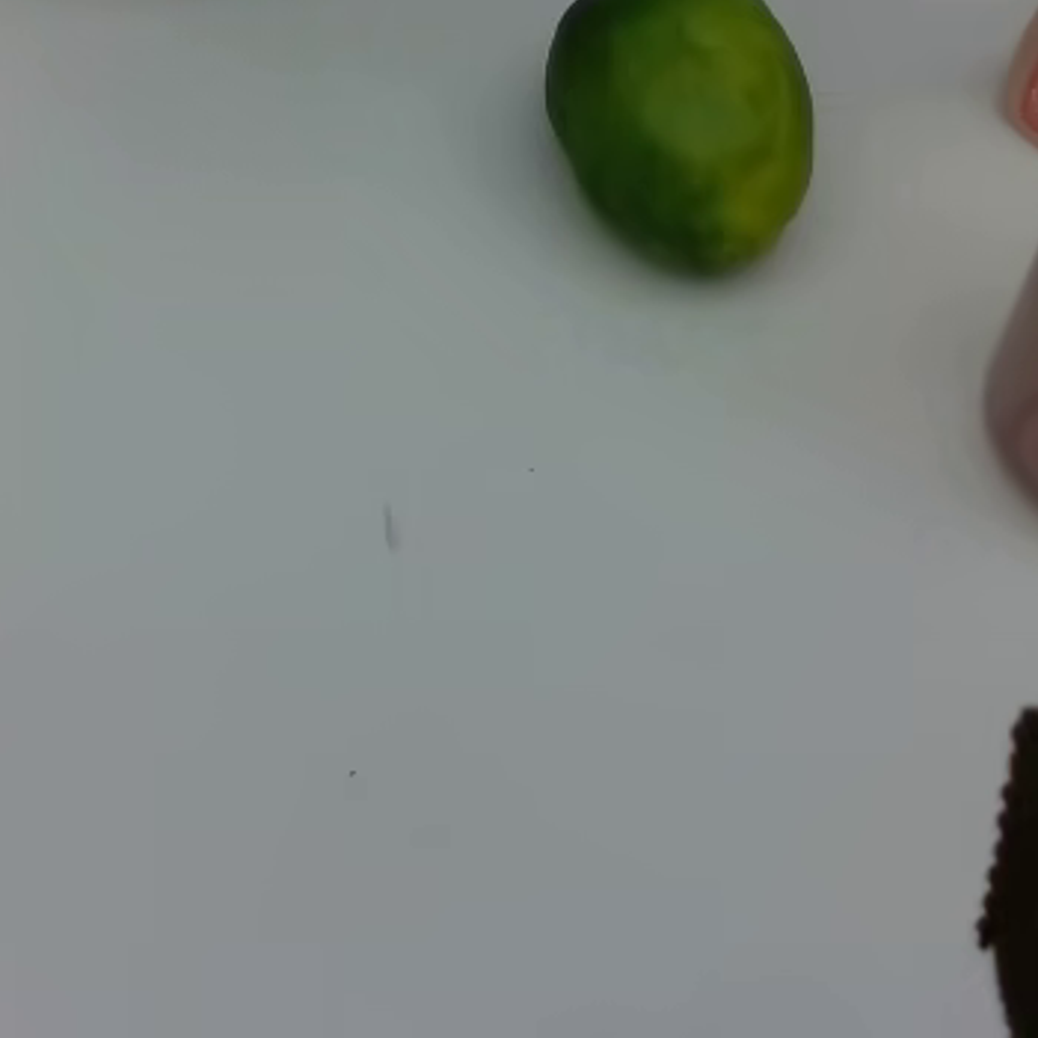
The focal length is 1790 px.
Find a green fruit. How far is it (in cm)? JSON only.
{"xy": [677, 81], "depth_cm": 44.1}
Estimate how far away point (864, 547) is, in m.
0.424
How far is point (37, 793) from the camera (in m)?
0.380
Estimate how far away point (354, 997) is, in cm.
35.7
